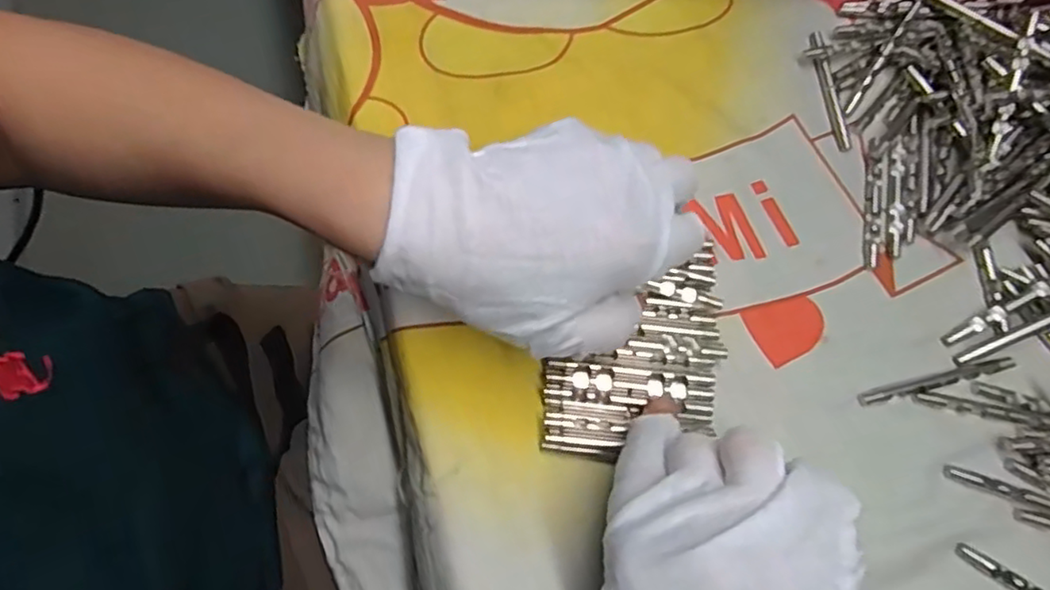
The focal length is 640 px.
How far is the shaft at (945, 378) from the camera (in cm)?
26.6
